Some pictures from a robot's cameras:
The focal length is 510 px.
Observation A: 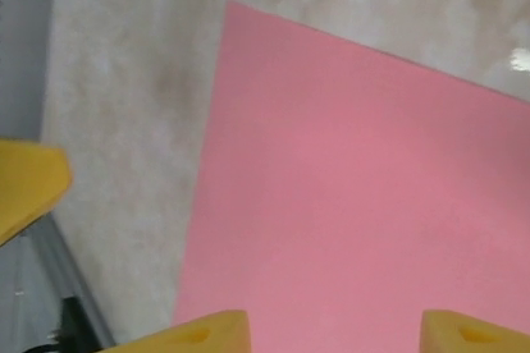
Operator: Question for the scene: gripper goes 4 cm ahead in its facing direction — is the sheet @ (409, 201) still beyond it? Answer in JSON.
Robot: {"result": true}
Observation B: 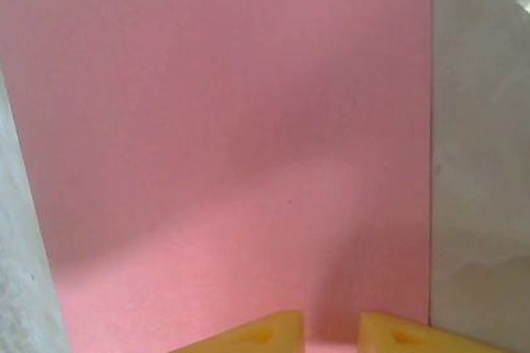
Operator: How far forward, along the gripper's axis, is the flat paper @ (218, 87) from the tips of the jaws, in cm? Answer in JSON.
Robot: {"result_cm": 2.3}
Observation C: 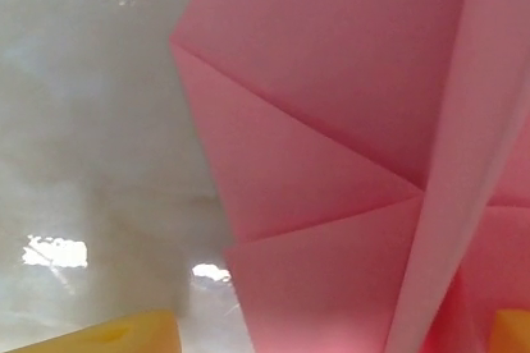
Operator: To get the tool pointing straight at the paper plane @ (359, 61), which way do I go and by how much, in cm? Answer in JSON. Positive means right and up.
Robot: {"right_cm": 0.4, "up_cm": 4.8}
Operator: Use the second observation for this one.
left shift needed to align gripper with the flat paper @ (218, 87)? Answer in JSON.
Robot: {"result": true}
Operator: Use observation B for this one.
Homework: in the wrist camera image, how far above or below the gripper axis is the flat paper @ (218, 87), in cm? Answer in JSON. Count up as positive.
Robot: {"up_cm": 4.0}
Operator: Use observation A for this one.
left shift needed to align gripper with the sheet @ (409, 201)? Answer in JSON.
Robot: {"result": false}
